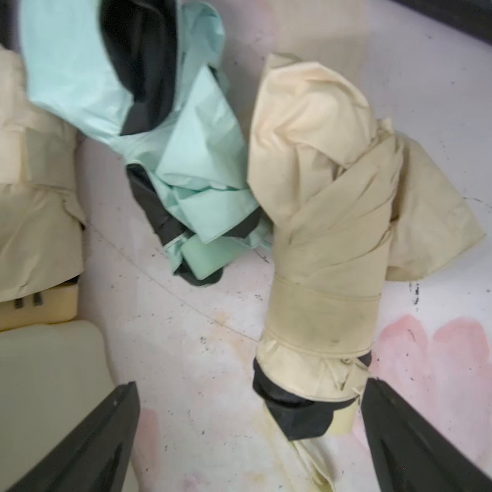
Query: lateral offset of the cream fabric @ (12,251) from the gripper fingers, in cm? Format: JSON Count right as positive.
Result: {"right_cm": -14.1}
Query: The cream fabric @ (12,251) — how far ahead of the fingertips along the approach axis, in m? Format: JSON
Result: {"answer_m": 0.079}
